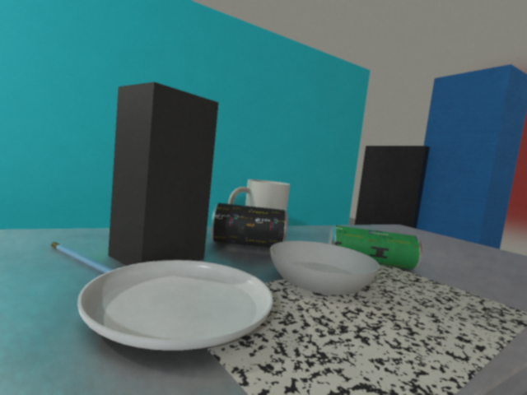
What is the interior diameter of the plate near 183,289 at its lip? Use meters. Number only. 0.16
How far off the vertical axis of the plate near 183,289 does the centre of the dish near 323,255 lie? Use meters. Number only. 0.19
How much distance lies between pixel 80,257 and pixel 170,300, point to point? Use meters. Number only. 0.15
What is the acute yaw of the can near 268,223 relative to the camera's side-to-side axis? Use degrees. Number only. 1
